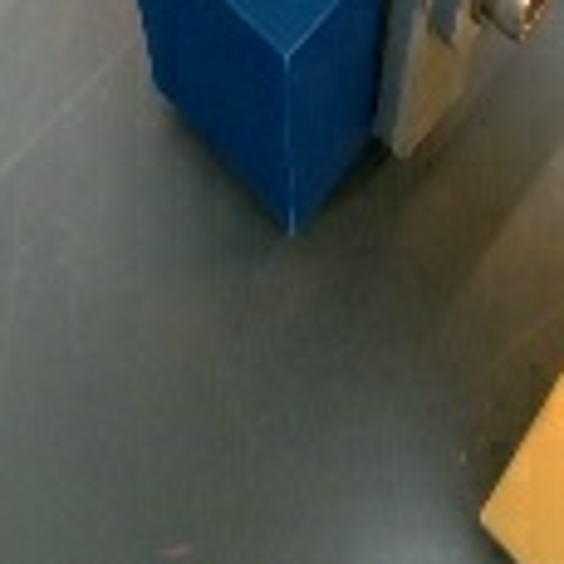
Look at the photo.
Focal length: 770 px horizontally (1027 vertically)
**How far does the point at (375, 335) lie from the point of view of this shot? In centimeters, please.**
13.4 centimeters

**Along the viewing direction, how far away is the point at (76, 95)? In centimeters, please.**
15.2 centimeters

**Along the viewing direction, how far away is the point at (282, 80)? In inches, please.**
4.8 inches

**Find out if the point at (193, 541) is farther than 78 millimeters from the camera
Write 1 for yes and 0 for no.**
1

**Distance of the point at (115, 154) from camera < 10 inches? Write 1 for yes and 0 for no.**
1

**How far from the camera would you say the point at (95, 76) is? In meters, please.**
0.154 meters

